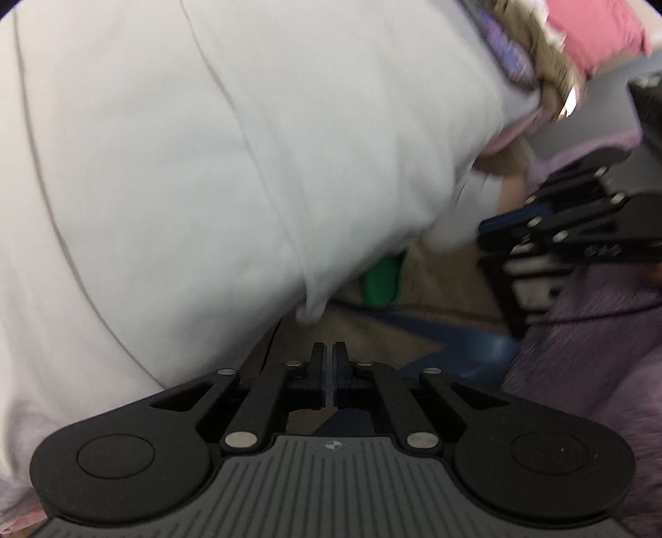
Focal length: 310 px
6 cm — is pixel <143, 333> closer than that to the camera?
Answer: No
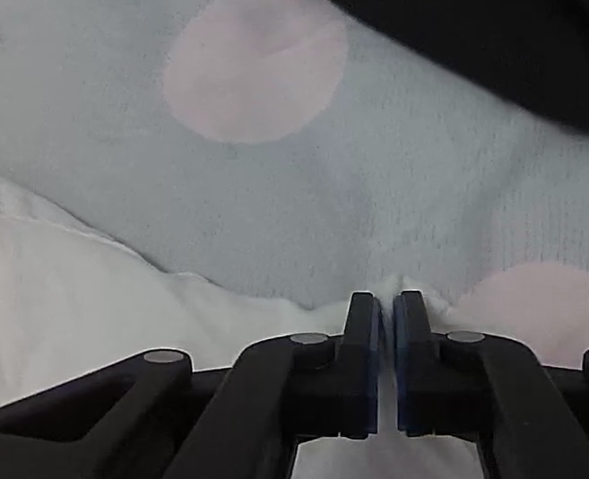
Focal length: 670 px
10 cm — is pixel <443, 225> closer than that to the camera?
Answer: No
